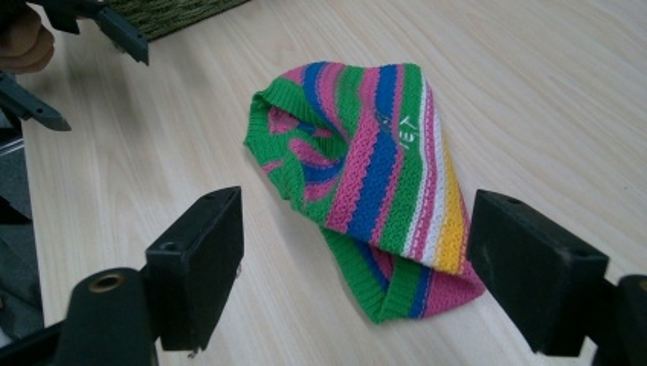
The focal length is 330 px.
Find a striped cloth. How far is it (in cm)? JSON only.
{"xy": [356, 171], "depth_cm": 18.9}
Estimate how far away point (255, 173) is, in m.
0.26
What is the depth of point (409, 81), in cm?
24.8
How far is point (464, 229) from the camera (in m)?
0.19
